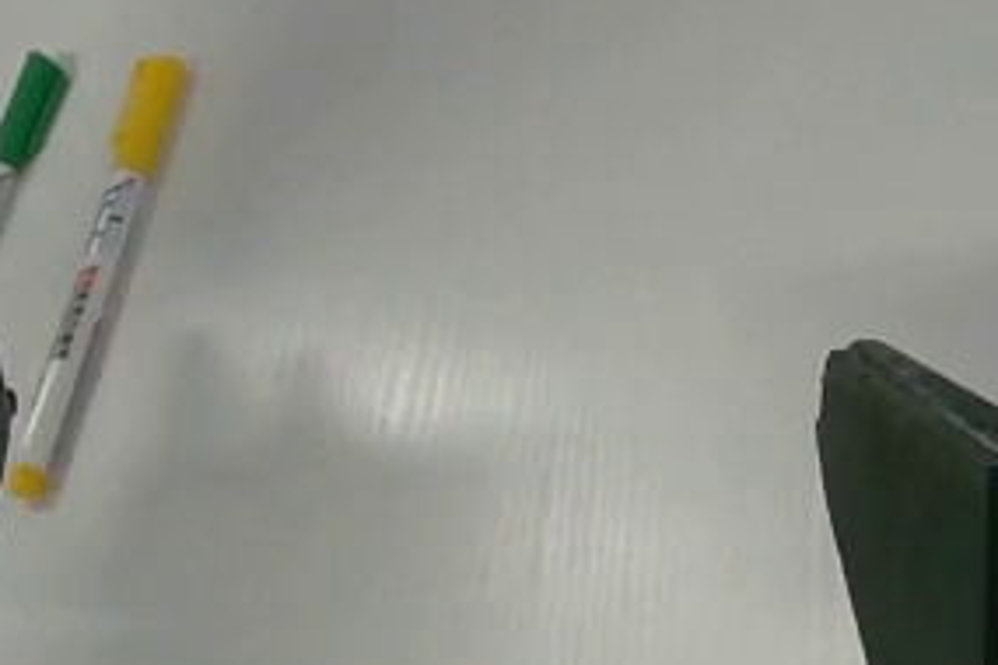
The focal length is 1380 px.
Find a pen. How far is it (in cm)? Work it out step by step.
Position in the image: (162, 78)
Edge pixels: (25, 497), (167, 57)
Span in the image = sqrt((167 - 25)^2 + (497 - 57)^2) = 462 px
Real span ≈ 14.0 cm
Depth = focal length * real span / span in the image = 1380 * 14.0 / 462 = 41.8 cm
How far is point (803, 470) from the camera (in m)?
0.297
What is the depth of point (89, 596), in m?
0.356
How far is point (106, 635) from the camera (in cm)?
34.8
